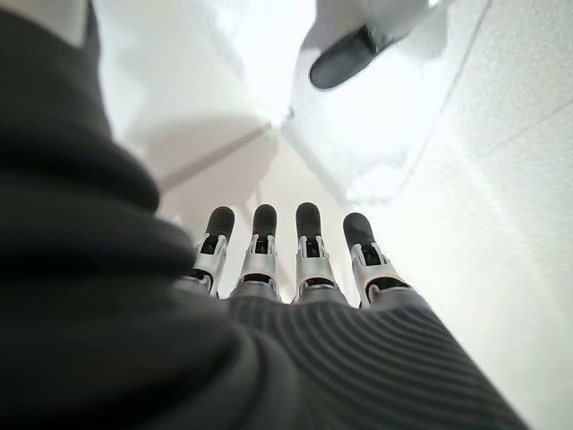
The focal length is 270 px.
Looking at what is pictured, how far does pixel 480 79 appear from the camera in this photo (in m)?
0.420

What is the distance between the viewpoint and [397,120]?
0.470m

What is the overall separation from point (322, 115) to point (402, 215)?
0.849ft

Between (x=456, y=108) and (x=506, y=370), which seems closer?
(x=456, y=108)

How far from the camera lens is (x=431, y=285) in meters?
0.600

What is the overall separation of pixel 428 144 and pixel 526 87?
0.157 metres

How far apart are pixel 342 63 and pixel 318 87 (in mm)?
50

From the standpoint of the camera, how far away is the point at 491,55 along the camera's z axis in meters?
0.403

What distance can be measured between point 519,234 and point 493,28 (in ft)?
1.226

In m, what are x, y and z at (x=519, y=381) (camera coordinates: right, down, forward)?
(0.650, 0.417, 0.653)

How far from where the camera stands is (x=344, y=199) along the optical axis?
21.60 inches

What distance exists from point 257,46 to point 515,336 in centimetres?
83.9

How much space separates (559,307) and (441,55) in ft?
1.948

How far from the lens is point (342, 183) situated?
20.99 inches

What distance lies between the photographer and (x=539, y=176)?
18.19 inches

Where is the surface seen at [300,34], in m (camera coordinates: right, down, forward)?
(0.061, -0.302, 0.442)

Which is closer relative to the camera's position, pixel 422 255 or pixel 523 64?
pixel 523 64

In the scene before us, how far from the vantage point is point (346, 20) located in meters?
0.421

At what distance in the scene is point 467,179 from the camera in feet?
1.611

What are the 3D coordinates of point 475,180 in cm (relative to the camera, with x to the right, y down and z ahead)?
(39.1, -6.7, 48.8)
